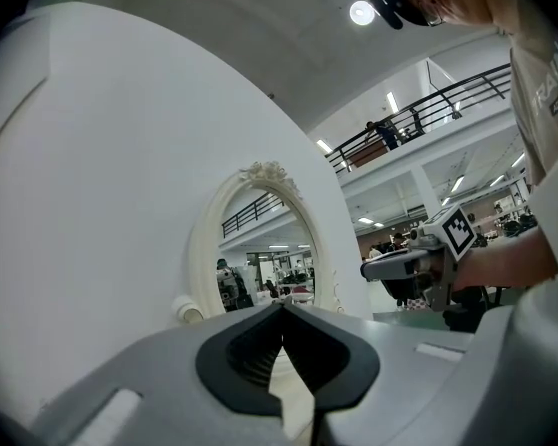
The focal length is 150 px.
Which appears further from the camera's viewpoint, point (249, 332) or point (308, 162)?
point (308, 162)

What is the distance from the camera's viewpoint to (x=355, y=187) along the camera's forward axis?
303.1 cm

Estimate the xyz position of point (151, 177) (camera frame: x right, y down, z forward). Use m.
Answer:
(-0.334, -0.123, 0.323)

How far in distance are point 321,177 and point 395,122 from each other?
3190mm

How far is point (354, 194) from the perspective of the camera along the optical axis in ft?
10.086

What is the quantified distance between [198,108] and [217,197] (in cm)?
44.3

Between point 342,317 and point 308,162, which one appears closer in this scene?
point 342,317

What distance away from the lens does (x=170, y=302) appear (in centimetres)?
26.2

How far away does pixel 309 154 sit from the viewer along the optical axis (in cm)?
107.2

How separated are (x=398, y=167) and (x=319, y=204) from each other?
8.453 feet

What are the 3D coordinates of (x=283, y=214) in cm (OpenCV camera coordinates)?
(2.0, -3.8, 66.8)

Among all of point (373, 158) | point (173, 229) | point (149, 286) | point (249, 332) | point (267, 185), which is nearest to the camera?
point (249, 332)

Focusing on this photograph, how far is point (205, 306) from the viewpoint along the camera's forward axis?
0.282 metres

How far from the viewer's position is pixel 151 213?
0.302 m

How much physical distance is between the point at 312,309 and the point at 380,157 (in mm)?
3339

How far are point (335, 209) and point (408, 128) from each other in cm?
314.9

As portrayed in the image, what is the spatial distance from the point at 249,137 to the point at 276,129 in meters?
0.318

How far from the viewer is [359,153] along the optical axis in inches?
117.71

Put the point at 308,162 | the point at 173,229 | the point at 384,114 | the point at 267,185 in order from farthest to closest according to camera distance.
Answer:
1. the point at 384,114
2. the point at 308,162
3. the point at 267,185
4. the point at 173,229

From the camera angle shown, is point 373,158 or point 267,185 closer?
point 267,185

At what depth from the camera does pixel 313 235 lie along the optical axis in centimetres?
69.2

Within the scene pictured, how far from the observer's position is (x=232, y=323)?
70 mm

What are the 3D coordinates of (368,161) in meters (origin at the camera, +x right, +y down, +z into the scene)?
(1.900, -1.337, 2.839)
